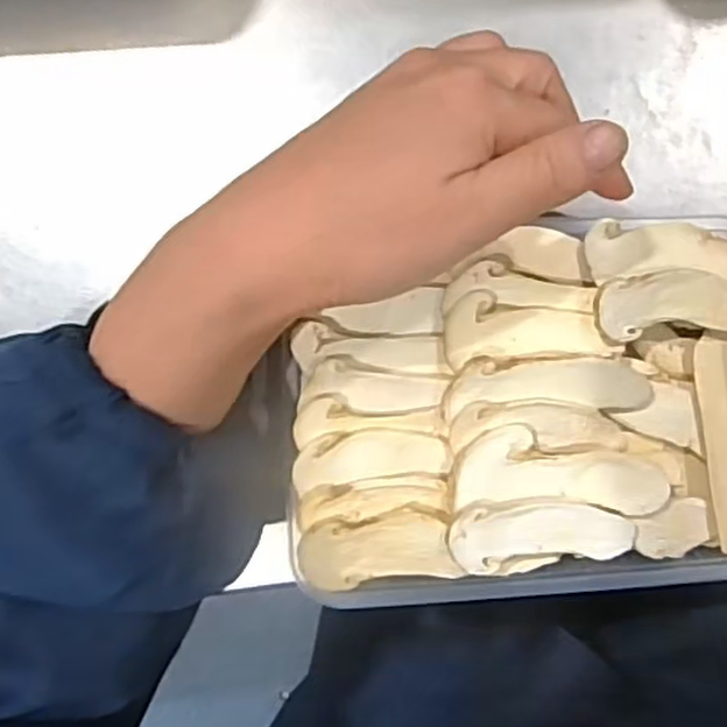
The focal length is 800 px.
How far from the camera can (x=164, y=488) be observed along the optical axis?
0.789 feet

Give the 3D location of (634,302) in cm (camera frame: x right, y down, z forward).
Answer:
(9.6, -2.2, 26.7)

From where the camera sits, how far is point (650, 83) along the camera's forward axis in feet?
1.002

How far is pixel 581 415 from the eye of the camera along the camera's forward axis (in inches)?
10.87

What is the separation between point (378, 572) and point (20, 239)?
0.182 meters

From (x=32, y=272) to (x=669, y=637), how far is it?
1.178 feet

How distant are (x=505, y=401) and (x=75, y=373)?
132mm

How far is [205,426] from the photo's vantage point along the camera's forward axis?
0.831 feet

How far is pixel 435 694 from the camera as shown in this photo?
42.5 cm

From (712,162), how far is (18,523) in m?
0.271

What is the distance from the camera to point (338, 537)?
0.925 ft

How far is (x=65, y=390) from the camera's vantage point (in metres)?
0.238

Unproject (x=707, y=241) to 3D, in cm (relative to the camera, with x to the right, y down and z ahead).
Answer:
(12.9, -4.5, 27.7)

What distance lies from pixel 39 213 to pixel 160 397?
0.126m

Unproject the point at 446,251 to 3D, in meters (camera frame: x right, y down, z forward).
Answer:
(0.025, -0.032, 0.225)

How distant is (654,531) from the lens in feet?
0.924

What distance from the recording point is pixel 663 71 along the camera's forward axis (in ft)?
0.999

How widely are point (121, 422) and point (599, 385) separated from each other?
0.153m
